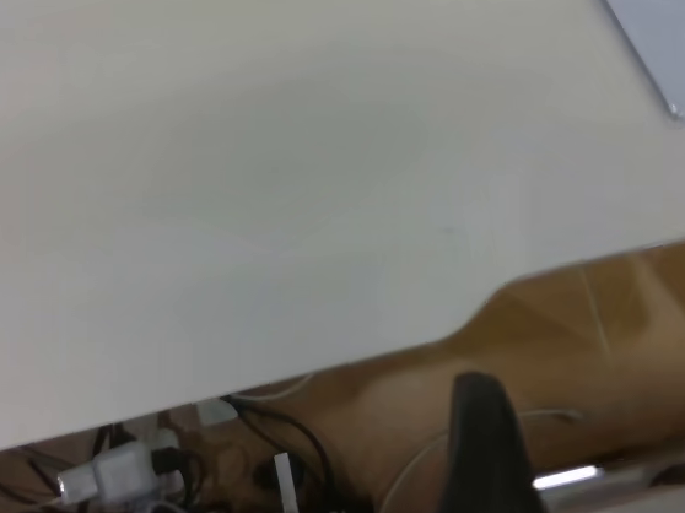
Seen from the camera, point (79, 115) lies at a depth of 44.9 cm.
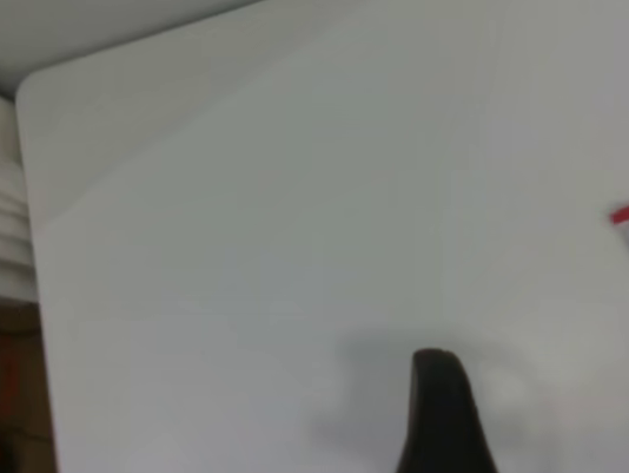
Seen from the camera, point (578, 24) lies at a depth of 62.6 cm.
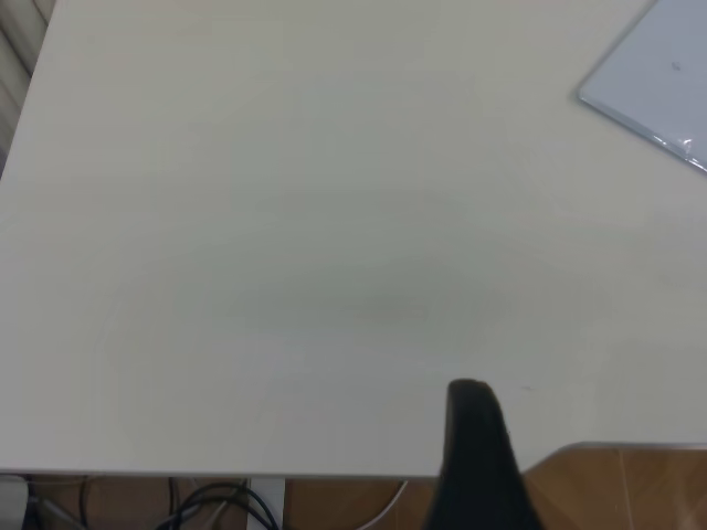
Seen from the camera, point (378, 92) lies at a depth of 57.5 cm.
